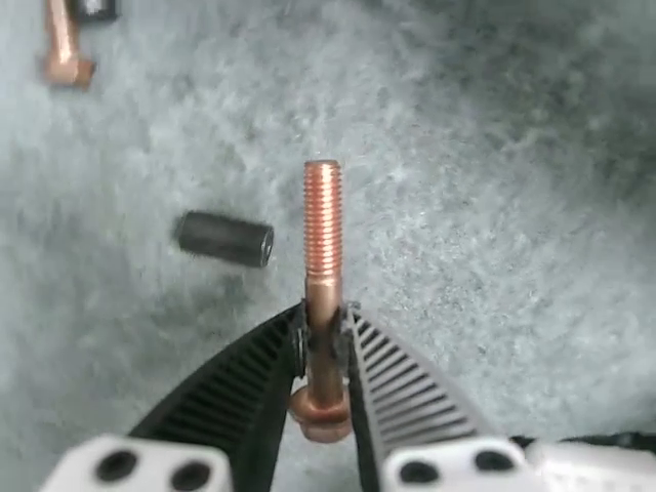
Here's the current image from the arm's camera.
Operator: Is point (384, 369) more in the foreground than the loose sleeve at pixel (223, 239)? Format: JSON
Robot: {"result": true}
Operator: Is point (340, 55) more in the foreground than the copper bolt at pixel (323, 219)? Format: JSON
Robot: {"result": false}
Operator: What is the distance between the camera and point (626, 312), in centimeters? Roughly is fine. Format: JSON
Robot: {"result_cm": 18}
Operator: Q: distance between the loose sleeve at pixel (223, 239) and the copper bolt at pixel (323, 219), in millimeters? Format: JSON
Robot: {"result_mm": 77}
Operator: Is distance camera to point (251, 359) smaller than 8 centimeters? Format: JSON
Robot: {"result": false}
